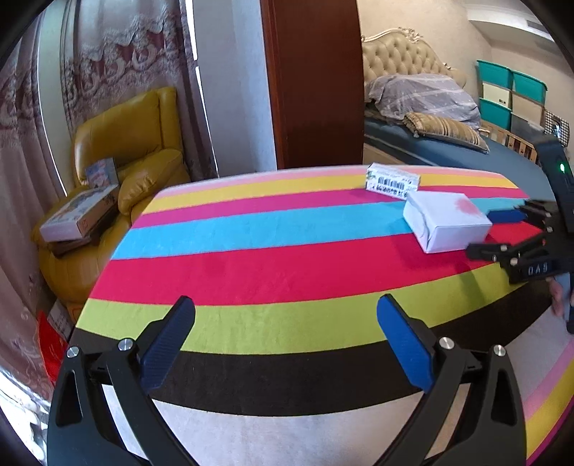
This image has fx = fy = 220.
[request] Work out which of the surface at <194, 70> and the surface at <246, 415> is closer to the camera. Tell me briefly.
[reply] Should be the surface at <246, 415>.
[request] Work out which of the surface at <352, 226> and the surface at <170, 102> is closer to the camera. Tell me briefly.
[reply] Should be the surface at <352, 226>.
[request] Work out which of the surface at <236, 391> and the surface at <159, 160> is closer to the camera. Tell me briefly.
[reply] Should be the surface at <236, 391>.
[request] Give an estimate of the distance between the surface at <236, 391> and the surface at <352, 226>. No need to be exact. Tell me briefly.
[reply] ~8 inches
[request] I want to know how far the surface at <202, 258> is from the camera. No need to be exact. Tell me briefly.
[reply] About 9 inches from the camera.
